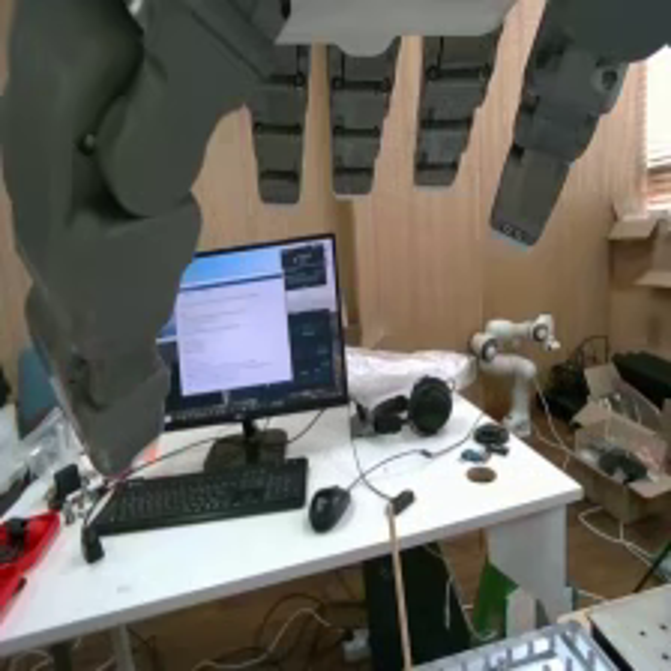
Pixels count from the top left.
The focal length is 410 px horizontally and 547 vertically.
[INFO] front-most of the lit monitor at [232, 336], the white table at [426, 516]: the white table
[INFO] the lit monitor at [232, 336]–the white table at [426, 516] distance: 56 cm
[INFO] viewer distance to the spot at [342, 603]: 165 cm
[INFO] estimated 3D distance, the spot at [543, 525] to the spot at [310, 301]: 62 cm
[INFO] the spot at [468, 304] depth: 275 cm
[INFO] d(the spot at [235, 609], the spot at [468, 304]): 196 cm
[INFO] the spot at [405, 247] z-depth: 262 cm
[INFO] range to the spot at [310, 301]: 102 cm
